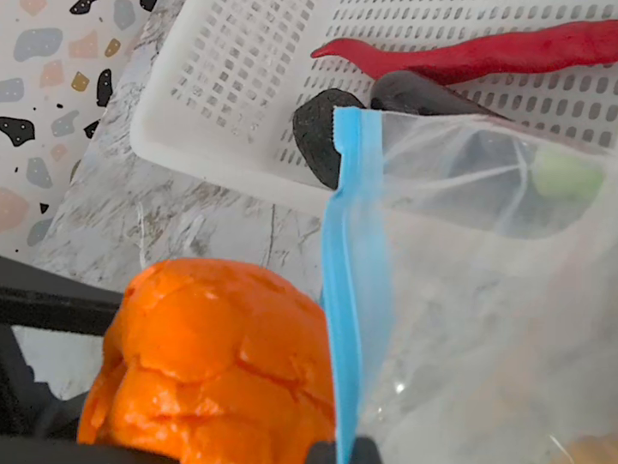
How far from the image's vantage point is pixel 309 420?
0.127 m

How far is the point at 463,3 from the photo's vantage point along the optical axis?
39.6 centimetres

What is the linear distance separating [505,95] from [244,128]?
211 millimetres

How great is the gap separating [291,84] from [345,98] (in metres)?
0.117

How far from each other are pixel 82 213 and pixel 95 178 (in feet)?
0.123

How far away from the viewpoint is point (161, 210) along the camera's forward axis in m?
0.549

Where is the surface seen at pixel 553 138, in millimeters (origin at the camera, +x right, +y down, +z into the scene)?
(141, -51, 320)

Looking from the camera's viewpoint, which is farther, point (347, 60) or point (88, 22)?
point (88, 22)

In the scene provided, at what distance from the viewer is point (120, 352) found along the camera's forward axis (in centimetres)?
13.1

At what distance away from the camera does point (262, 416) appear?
0.400ft

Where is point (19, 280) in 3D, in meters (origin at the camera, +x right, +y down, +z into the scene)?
(-0.075, 0.010, 0.160)

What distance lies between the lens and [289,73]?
18.91 inches

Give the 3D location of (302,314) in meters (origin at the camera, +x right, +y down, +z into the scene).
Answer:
(-0.001, 0.017, 0.138)

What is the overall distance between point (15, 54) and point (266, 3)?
0.379 meters

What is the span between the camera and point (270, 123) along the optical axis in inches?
18.87

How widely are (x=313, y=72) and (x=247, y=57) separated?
0.057 meters

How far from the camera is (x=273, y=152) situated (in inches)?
18.83

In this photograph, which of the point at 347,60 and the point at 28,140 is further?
the point at 28,140

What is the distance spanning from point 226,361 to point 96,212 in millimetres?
542

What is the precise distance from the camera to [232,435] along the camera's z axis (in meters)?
0.119
